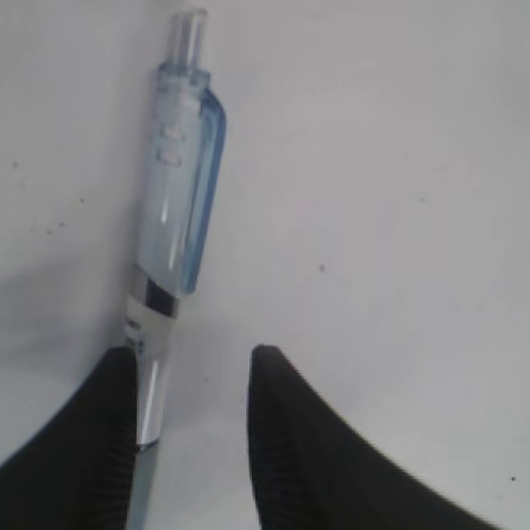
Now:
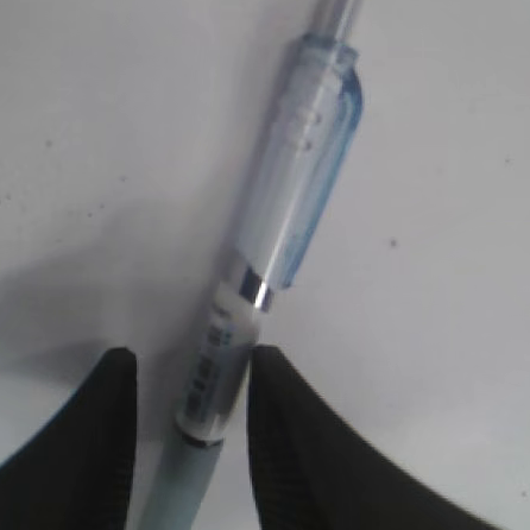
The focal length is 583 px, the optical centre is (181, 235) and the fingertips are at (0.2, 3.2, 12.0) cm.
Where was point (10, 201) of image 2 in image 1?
out of view
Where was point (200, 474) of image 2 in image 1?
[141, 477]
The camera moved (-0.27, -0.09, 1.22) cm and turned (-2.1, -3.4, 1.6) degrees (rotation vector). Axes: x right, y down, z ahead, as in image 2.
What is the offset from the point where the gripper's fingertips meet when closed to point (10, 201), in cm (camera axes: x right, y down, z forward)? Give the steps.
Same point in image 1: out of view, so can't triangulate
Depth by eye ~ 11.4 cm
Right of the camera = (x - centre x) * depth / focal length = (10 - 181) * 11.4 / 583 = -3.3 cm
Down from the camera = (y - centre y) * depth / focal length = (201 - 235) * 11.4 / 583 = -0.7 cm
Offset = (right, down, depth) - fingertips = (-3.3, -0.7, 11.4) - (0.2, 3.2, 12.0) = (-3.5, -3.9, -0.6) cm
Between the fingers? no
